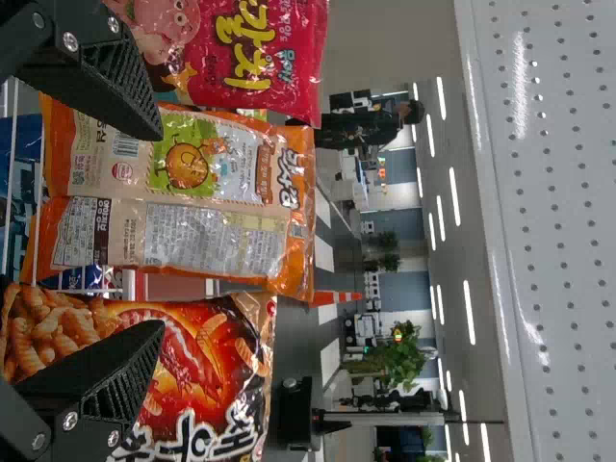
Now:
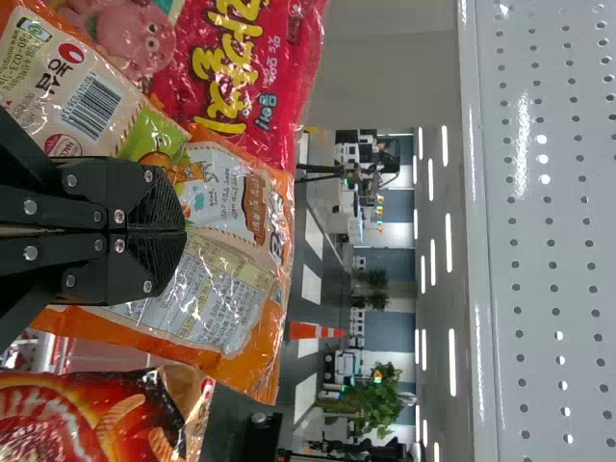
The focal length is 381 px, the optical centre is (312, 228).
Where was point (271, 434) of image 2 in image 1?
[304, 395]
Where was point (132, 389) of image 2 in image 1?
[215, 310]
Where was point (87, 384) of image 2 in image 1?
[181, 306]
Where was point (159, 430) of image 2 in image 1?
[241, 340]
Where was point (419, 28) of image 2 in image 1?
out of view
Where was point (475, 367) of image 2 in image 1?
[496, 259]
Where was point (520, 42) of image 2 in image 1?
out of view
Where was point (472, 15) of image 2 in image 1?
out of view
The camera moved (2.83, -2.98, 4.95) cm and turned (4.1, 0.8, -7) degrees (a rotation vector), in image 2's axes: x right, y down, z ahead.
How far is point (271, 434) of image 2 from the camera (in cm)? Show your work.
In image 1: (304, 395)
Lens distortion: small
With the camera's turn undone = (304, 395) rotated by (-4.1, -0.8, 7) degrees = (276, 426)
Shift in y = 426 - 434 = -8 px, too small to triangulate
Depth by eye ≈ 317.2 cm
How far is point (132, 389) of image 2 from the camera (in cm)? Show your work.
In image 1: (215, 310)
Lens distortion: small
With the camera's turn undone = (215, 310) rotated by (-4.1, -0.8, 7) degrees = (196, 326)
Shift in x = 196 - 132 = 64 px
Pixels from centre = 196 - 312 = -116 px
Depth = (focal length * move right - pixels from centre * move ahead) / shift = (381 * 2.83 - (-116) * 4.95) / 64 = (1078.23 - (-574.2)) / 64 = 1652.43 / 64 = 25.8 cm
